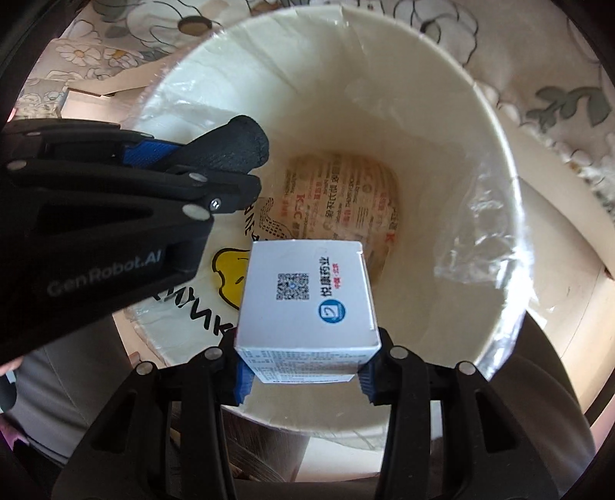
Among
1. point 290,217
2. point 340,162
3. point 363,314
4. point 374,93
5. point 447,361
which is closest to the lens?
point 363,314

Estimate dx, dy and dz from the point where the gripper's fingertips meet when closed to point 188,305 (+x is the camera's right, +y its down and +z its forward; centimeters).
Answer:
(-9.9, 0.9, 5.0)

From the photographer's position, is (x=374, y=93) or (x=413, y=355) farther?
(x=374, y=93)

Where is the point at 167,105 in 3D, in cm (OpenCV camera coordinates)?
(-9.0, -9.6, 11.2)

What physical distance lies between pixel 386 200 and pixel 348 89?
0.217 meters

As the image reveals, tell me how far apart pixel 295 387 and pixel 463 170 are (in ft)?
0.556

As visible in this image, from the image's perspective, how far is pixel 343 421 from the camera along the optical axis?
11.1cm

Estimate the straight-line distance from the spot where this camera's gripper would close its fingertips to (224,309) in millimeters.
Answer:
112

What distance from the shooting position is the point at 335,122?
21.0 centimetres

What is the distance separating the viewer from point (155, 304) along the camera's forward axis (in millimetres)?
153

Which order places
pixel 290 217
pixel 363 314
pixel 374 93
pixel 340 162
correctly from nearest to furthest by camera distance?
1. pixel 363 314
2. pixel 374 93
3. pixel 340 162
4. pixel 290 217

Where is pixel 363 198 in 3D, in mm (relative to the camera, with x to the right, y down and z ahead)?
(88, -81, 341)

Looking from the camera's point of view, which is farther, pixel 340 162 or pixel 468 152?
pixel 340 162

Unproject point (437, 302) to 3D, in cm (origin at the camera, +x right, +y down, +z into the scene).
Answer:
(8.5, 3.2, 13.1)

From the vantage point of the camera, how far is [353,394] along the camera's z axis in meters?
0.128

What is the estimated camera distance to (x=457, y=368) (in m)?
0.062

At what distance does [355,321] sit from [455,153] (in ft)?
0.319

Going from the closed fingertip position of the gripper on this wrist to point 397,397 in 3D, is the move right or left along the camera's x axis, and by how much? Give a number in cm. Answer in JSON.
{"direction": "right", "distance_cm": 2.7}

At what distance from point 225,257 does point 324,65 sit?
0.200m

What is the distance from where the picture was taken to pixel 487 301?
0.257ft

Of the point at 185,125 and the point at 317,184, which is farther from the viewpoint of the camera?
the point at 317,184

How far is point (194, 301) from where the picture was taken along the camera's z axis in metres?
0.186

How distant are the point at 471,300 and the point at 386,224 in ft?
0.842

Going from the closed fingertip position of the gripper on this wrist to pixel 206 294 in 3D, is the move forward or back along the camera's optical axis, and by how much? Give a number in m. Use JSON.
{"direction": "forward", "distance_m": 0.072}

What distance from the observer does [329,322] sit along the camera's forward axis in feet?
0.223

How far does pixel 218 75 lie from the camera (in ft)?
0.376

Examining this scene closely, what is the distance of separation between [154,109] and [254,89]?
7.5 centimetres
